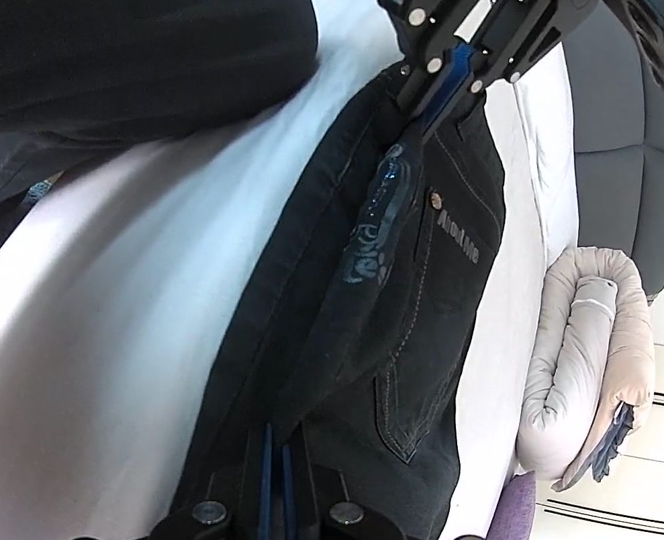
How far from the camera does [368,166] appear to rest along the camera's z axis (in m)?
0.195

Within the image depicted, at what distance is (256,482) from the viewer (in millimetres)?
85

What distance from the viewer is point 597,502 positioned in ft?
7.722

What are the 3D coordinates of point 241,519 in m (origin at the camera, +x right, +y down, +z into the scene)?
(-0.017, 0.051, 0.073)

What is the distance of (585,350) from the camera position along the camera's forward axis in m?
1.252

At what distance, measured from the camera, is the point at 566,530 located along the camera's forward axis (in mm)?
2351

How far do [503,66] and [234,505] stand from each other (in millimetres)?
198

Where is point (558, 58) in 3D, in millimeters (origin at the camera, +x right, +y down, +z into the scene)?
(750, -699, 1081)

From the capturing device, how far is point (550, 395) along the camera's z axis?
3.957 feet

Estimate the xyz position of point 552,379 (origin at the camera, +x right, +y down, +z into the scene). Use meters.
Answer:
(0.766, 0.341, 1.246)

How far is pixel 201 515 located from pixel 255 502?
0.013 meters

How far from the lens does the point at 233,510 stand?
7.5 cm

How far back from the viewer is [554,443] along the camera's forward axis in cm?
115.7

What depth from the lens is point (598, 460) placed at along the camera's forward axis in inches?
52.19

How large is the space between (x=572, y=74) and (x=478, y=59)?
5.443ft

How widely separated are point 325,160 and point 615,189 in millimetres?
2182

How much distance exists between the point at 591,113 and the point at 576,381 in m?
1.125

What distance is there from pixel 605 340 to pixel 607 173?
92.4cm
